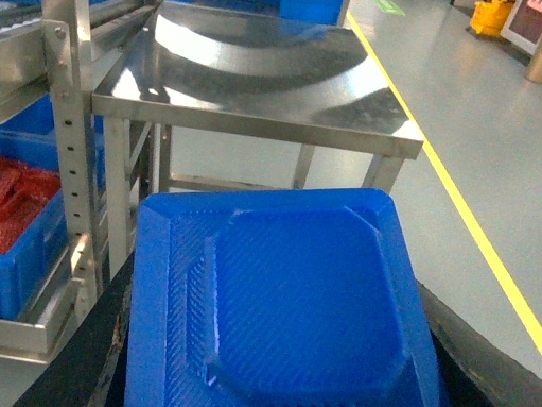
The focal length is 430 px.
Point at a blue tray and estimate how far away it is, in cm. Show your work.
Pixel: (289, 302)
Edges: (132, 297), (419, 297)
Span in the image = 419 − 132 = 287 px
Real span ≈ 4.5 cm
Distance from the camera = focal length × real span ÷ span in the image = 430 × 4.5 ÷ 287 = 6.7 cm
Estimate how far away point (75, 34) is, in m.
0.602
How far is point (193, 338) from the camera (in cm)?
6.1
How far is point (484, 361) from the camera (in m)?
0.063
